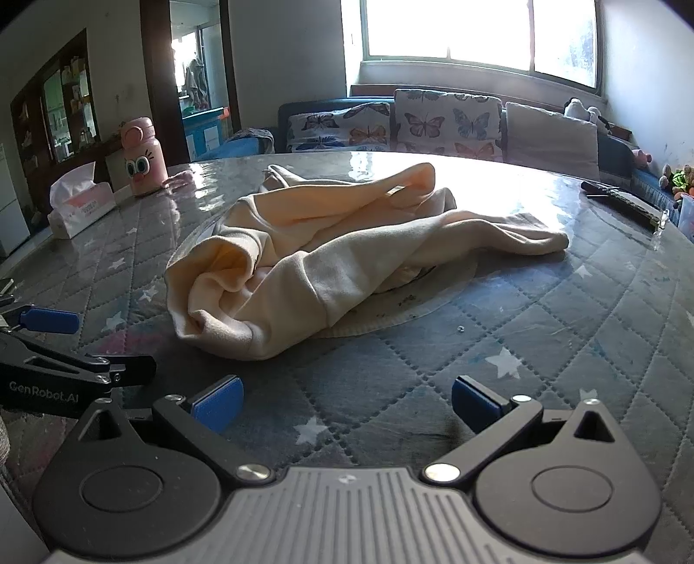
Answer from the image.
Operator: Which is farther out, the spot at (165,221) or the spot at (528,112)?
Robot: The spot at (528,112) lies farther out.
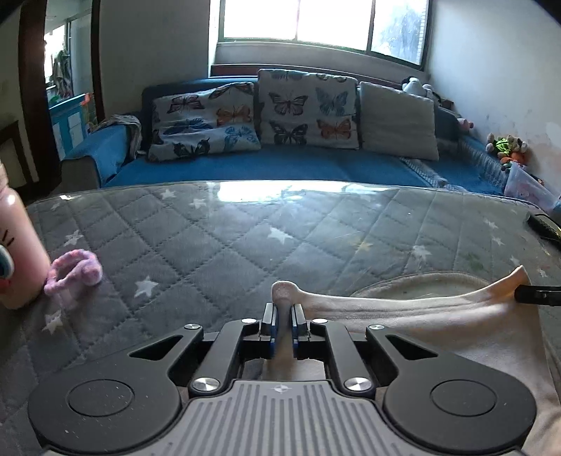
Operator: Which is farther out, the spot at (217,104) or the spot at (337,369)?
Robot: The spot at (217,104) lies farther out.
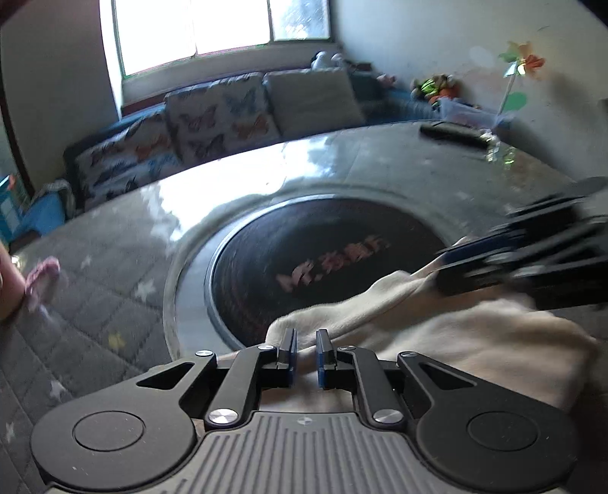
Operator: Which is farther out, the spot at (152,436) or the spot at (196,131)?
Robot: The spot at (196,131) lies farther out.
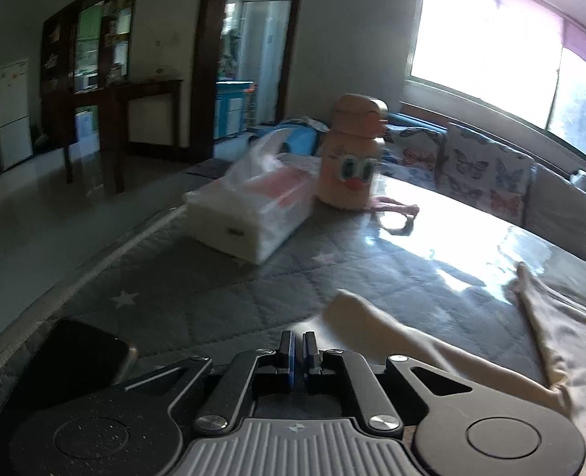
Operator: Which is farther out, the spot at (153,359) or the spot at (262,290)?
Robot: The spot at (262,290) lies farther out.
